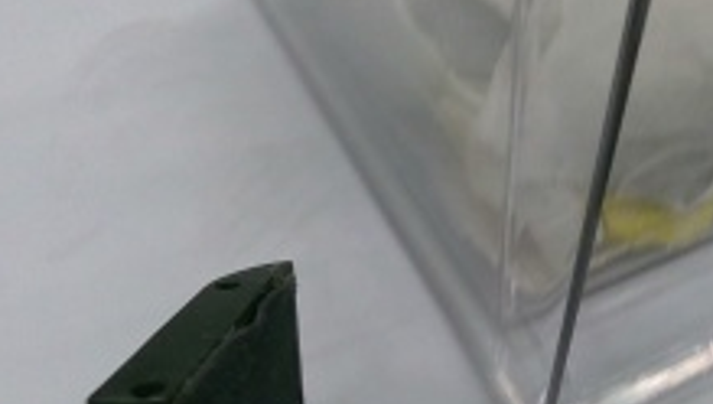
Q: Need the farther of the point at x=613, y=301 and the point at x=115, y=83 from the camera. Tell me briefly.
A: the point at x=115, y=83
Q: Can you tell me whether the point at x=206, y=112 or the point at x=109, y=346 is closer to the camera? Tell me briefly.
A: Should be the point at x=109, y=346.
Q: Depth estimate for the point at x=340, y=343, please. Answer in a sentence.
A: I'd estimate 15 cm.
